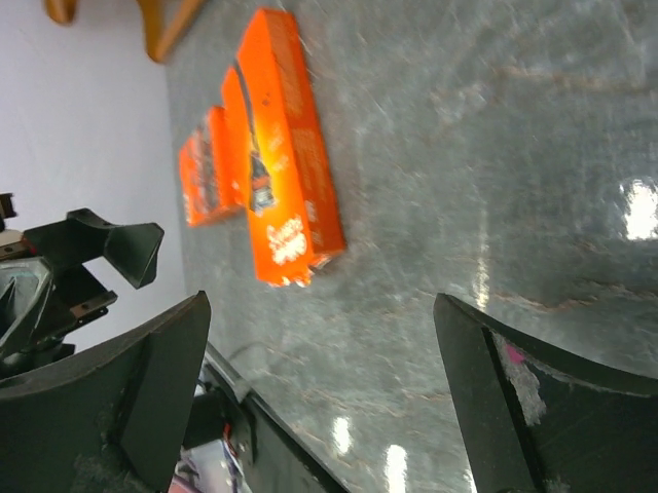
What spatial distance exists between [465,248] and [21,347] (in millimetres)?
292

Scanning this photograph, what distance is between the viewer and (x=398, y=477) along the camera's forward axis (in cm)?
23.4

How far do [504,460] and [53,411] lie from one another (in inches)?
3.69

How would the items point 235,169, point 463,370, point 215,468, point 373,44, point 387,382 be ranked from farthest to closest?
point 215,468, point 235,169, point 387,382, point 373,44, point 463,370

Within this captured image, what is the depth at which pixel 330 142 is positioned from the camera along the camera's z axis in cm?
25.8

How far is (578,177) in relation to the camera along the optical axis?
13.2 centimetres

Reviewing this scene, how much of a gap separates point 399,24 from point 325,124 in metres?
0.081

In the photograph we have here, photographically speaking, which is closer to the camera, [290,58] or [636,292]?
[636,292]

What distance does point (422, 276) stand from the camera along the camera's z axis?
20.0 cm

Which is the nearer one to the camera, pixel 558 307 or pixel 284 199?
pixel 558 307

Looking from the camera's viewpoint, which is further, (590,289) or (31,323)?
(31,323)

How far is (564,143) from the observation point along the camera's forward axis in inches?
5.30

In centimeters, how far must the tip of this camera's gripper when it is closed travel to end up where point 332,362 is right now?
15.0

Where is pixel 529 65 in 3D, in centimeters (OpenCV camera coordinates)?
(7.2, -6.5, 14.2)

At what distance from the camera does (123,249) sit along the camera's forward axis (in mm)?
357

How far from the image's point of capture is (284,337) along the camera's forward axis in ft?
1.162

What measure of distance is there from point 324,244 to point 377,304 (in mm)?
49

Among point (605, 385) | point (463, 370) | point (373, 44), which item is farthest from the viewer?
point (373, 44)

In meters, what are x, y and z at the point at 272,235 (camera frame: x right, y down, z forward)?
(-0.041, -0.009, 0.301)

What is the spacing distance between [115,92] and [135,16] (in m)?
0.131

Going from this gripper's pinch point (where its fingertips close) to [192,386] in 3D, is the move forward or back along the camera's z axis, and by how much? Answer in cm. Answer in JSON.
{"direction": "back", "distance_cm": 2.0}

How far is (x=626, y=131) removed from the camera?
0.119 m

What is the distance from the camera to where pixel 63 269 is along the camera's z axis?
0.347 meters

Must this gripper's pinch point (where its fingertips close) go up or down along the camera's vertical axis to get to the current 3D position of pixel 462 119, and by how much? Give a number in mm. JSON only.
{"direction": "up", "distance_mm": 75}

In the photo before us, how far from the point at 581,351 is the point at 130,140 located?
73.7 cm

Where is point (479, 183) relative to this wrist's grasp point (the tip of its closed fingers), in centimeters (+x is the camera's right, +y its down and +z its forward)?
(6.5, -4.7, 1.6)

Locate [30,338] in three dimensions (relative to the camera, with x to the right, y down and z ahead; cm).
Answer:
(-20.7, 6.3, 27.7)
